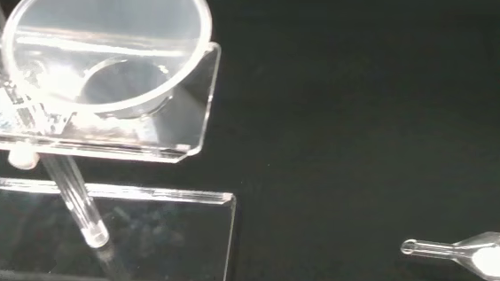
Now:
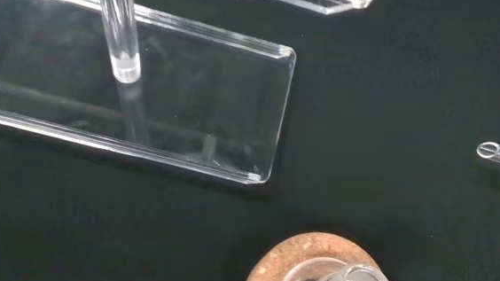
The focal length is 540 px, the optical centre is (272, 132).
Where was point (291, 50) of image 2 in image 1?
[232, 195]
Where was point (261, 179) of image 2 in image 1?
out of view
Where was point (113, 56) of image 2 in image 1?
[82, 227]
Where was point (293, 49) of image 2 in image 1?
[234, 193]
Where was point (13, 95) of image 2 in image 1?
[10, 274]
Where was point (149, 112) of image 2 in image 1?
[118, 267]
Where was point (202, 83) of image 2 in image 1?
[161, 235]
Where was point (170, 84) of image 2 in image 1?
[134, 241]
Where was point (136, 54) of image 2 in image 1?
[99, 222]
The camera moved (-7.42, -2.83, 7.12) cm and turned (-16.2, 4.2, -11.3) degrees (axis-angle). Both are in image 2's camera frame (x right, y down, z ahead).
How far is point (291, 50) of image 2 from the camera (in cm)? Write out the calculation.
Same point in image 1: (232, 195)
Lens distortion: small
With the camera's turn undone = (232, 195) rotated by (16.2, -4.2, 11.3) degrees = (195, 29)
Parallax in x = 195 - 291 = -96 px
Pixels from centre = 195 - 272 = -77 px
Depth = (focal length · move right - pixels from centre · move ahead) / parallax = (540 · (-7.42) - (-77) · 7.12) / (-96) = (-4006.8 - (-548.24)) / (-96) = -3458.56 / (-96) = 36.0 cm
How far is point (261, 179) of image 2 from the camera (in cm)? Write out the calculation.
Same point in image 1: out of view, so can't triangulate
Depth by eye ≈ 32.3 cm
